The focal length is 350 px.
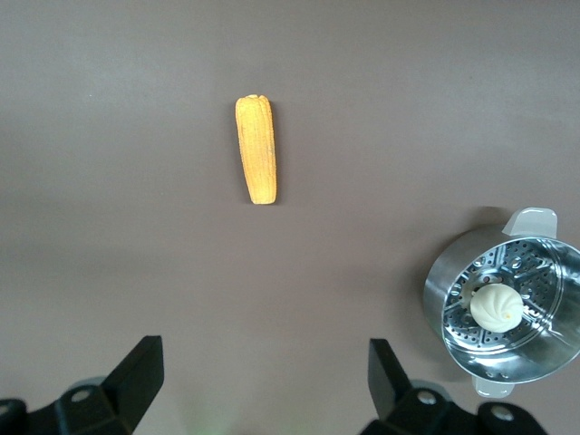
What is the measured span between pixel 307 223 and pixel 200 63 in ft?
0.934

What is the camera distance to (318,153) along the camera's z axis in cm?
53.5

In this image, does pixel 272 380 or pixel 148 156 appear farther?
pixel 272 380

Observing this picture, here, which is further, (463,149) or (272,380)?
(272,380)

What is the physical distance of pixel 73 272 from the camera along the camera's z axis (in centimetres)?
57.7

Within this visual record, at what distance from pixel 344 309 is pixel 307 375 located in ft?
0.475

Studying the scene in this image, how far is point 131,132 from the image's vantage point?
1.723ft

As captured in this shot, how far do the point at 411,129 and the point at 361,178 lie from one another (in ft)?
0.345

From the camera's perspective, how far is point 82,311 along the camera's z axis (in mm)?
594

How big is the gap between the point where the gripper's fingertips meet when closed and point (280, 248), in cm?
40.7

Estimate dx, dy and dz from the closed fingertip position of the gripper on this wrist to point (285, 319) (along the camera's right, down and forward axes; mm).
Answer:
(-2, 112, 437)

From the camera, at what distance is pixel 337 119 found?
523 millimetres

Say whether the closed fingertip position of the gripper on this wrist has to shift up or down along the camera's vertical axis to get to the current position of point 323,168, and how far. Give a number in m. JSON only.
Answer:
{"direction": "up", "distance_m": 0.138}

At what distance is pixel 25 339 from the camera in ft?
1.987

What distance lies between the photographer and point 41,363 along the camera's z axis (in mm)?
618

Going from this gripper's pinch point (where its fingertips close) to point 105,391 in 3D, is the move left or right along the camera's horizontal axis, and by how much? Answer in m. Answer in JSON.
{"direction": "left", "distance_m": 0.050}

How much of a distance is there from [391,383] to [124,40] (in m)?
0.559

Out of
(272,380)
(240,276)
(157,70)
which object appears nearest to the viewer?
(157,70)

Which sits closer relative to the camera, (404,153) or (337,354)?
(404,153)

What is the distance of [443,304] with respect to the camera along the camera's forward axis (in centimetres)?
51.2

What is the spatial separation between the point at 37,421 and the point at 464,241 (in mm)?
559

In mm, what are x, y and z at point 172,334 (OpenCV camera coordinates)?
(-208, 201, 606)

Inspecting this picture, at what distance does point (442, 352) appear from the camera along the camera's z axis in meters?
0.618

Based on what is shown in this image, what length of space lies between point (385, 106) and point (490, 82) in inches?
6.21

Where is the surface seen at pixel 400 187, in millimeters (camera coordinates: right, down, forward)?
(168, -50, 547)

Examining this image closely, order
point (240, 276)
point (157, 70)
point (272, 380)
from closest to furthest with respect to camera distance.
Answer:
1. point (157, 70)
2. point (240, 276)
3. point (272, 380)

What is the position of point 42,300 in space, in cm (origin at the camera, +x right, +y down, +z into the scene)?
(-42.4, 13.8, 58.9)
